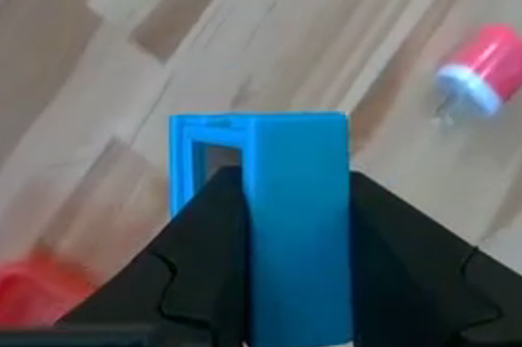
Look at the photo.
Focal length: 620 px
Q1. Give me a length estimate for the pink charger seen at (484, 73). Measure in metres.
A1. around 0.056 m

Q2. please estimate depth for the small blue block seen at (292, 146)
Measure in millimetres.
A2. around 90 mm

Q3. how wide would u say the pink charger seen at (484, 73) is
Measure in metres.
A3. around 0.033 m

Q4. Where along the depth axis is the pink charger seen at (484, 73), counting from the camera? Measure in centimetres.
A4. around 29.0 cm

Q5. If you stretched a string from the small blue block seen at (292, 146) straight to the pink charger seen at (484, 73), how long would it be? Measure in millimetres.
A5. around 229 mm

